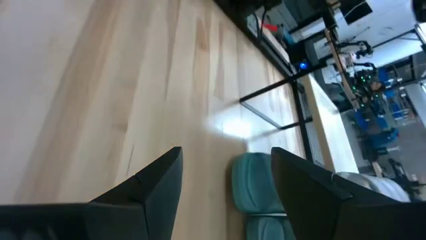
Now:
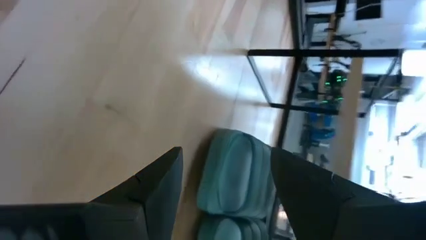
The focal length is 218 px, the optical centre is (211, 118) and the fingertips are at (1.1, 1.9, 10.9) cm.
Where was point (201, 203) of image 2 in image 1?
[239, 206]
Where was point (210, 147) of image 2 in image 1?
[232, 170]
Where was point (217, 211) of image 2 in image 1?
[254, 209]
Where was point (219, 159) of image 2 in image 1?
[240, 173]
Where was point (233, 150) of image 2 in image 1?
[251, 167]
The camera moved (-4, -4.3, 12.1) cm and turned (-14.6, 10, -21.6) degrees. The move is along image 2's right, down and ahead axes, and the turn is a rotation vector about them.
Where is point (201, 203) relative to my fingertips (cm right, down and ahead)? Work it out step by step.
Match in image 1: (239, 206)
Lens distortion: small
Corrected for the turn = (239, 206) rotated by (14.6, -10, 21.6) degrees = (179, 144)
Parallax in y = 144 - 203 = -59 px
Pixels from centre = 144 - 118 = 26 px
Depth = (focal length * move down - pixels from centre * move ahead) / parallax = (218 * (-4.3) - 26 * 12.1) / (-59) = (-937.4 - 314.6) / (-59) = -1252 / (-59) = 21.2 cm
Right of the camera = (x - centre x) * depth / focal length = (201 - 211) * 21.2 / 218 = -1.0 cm
Down from the camera = (y - centre y) * depth / focal length = (203 - 118) * 21.2 / 218 = 8.3 cm
Offset = (right, down, depth) - fingertips = (-1.0, 8.3, 21.2) - (1.1, 1.9, 10.9) = (-2.1, 6.4, 10.3) cm
Is that point where the fingertips would close? no
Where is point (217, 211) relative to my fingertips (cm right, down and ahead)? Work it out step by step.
Match in image 1: (254, 209)
Lens distortion: small
Corrected for the turn = (254, 209) rotated by (14.6, -10, 21.6) degrees = (191, 151)
Parallax in y = 151 - 211 = -60 px
Pixels from centre = 151 - 118 = 33 px
Depth = (focal length * move down - pixels from centre * move ahead) / parallax = (218 * (-4.3) - 33 * 12.1) / (-60) = (-937.4 - 399.3) / (-60) = -1336.7 / (-60) = 22.3 cm
Right of the camera = (x - centre x) * depth / focal length = (217 - 211) * 22.3 / 218 = 0.6 cm
Down from the camera = (y - centre y) * depth / focal length = (211 - 118) * 22.3 / 218 = 9.5 cm
Offset = (right, down, depth) - fingertips = (0.6, 9.5, 22.3) - (1.1, 1.9, 10.9) = (-0.5, 7.6, 11.4) cm
Is that point where the fingertips would close? no
